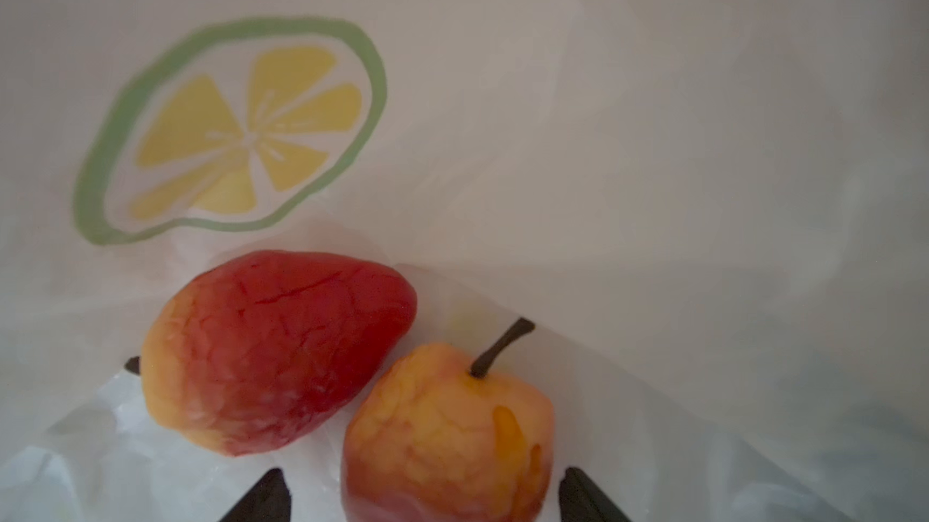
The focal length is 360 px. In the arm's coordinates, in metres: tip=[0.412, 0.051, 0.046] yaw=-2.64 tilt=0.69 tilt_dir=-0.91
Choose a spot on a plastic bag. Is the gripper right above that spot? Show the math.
Plastic bag: at (640, 150)
Where the gripper would land: (419, 488)
Offset right in the image ≈ 0.080 m
Offset up in the image ≈ 0.102 m
Image right, in the arm's axes = (cos(yaw), sin(yaw)) = (cos(-2.64), sin(-2.64)) = (-0.877, -0.481)
Image up, in the arm's axes = (-sin(yaw), cos(yaw)) = (0.481, -0.877)
Move = offset right × image right + offset up × image up = 0.080 × (-0.877, -0.481) + 0.102 × (0.481, -0.877) = (-0.021, -0.128) m
New position = tip + move = (0.412, 0.051) + (-0.021, -0.128) = (0.391, -0.077) m
Distance to move = √((-0.021)² + (-0.128)²) = 0.130 m
Lined up (within 0.02 m)? 0.130 ≥ 0.02, so no
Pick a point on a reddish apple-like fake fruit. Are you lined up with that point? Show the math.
Reddish apple-like fake fruit: at (280, 330)
Where the gripper would land: (419, 488)
Offset right in the image ≈ -0.035 m
Offset up in the image ≈ 0.038 m
Image right, in the arm's axes = (cos(yaw), sin(yaw)) = (cos(-2.64), sin(-2.64)) = (-0.877, -0.481)
Image up, in the arm's axes = (-sin(yaw), cos(yaw)) = (0.481, -0.877)
Move = offset right × image right + offset up × image up = -0.035 × (-0.877, -0.481) + 0.038 × (0.481, -0.877) = (0.049, -0.016) m
New position = tip + move = (0.412, 0.051) + (0.049, -0.016) = (0.461, 0.035) m
Distance to move = √(0.049² + (-0.016)²) = 0.052 m
Lined up (within 0.02 m)? 0.052 ≥ 0.02, so no
